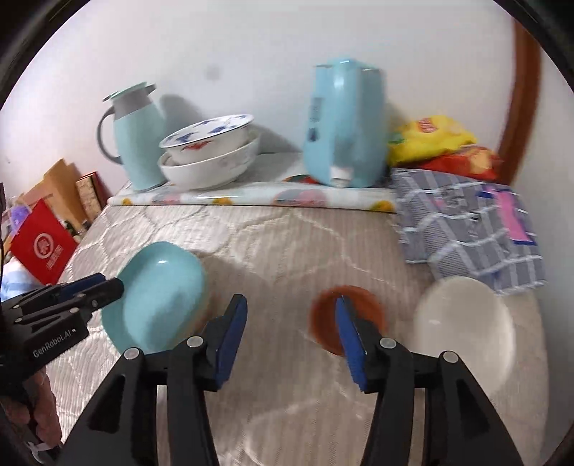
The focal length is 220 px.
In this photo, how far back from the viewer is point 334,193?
1.008 ft

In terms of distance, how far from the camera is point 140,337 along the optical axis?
19.7 cm

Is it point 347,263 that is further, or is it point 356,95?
point 347,263

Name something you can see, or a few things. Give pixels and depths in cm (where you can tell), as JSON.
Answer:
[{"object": "small brown bowl", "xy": [324, 319], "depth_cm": 19.9}, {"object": "checked cloth", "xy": [466, 222], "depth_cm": 23.3}, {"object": "red bag", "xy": [43, 247]}, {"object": "white bowl", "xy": [463, 326], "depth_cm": 16.4}]

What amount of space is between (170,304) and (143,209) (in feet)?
0.838

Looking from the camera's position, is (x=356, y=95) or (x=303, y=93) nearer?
(x=356, y=95)

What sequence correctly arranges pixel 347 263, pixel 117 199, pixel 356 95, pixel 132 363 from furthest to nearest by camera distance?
pixel 117 199 → pixel 347 263 → pixel 356 95 → pixel 132 363

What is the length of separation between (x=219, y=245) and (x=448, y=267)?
0.287 metres

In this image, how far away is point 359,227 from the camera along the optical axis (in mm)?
299

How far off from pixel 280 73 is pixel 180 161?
257 millimetres

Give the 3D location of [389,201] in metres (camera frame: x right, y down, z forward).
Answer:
(0.142, -0.061, 0.294)

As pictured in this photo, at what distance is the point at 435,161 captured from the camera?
0.311 metres

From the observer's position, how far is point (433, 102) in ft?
1.047

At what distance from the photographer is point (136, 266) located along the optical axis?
243 mm

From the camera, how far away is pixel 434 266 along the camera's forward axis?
0.208 metres

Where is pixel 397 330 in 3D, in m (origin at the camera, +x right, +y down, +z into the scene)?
(0.111, 0.091, 0.201)

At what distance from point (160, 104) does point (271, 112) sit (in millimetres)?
283

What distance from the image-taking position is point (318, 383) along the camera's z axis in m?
0.176
